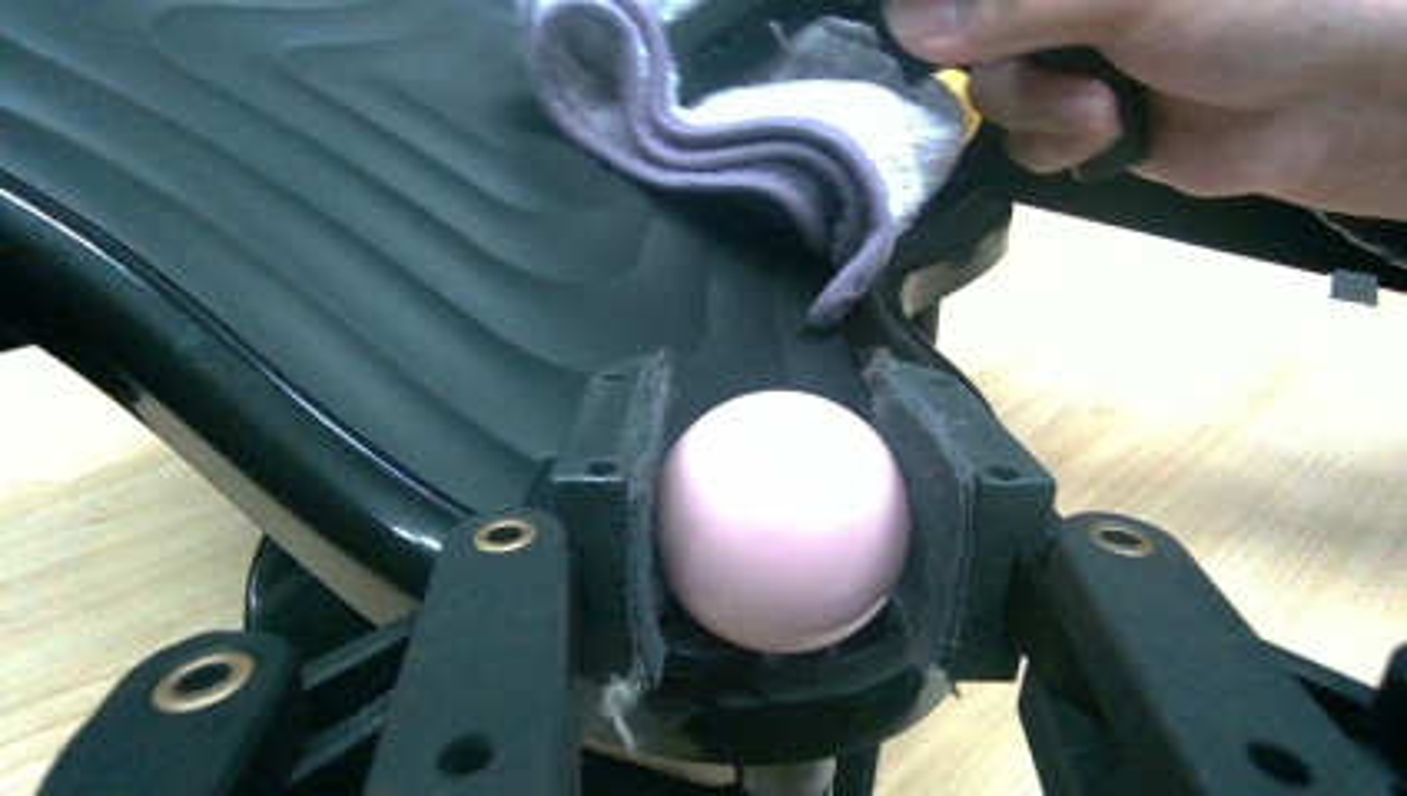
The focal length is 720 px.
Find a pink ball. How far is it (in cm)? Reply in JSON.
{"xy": [784, 499], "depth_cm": 8.6}
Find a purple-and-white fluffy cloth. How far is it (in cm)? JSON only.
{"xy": [827, 140], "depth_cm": 18.6}
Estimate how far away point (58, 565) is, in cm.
28.3
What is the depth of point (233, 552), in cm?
28.3
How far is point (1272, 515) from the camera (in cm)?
26.9
